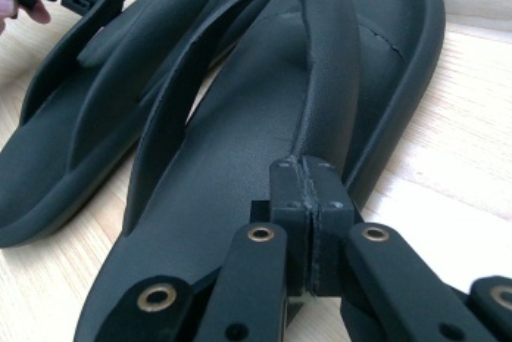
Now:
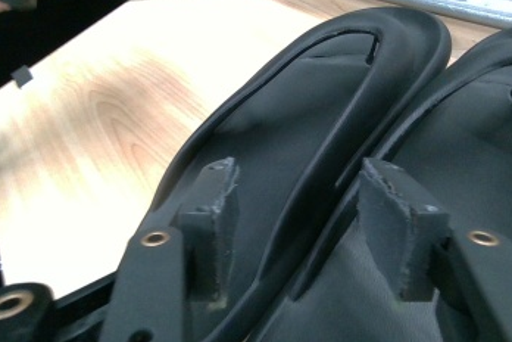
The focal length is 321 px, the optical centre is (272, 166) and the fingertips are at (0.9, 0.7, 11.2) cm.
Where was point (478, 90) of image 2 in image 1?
[286, 20]
